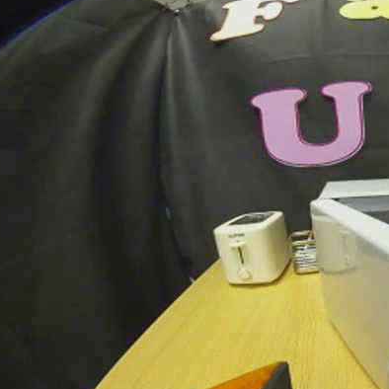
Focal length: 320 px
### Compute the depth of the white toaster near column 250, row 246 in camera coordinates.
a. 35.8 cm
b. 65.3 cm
b

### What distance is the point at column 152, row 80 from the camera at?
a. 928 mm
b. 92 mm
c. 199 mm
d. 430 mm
a

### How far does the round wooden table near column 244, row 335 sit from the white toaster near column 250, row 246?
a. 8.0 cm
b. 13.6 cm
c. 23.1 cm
c

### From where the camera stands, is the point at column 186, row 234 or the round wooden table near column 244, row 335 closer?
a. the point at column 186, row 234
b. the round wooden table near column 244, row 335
b

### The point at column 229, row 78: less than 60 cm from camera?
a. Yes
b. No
b

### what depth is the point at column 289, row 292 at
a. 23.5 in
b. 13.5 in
a

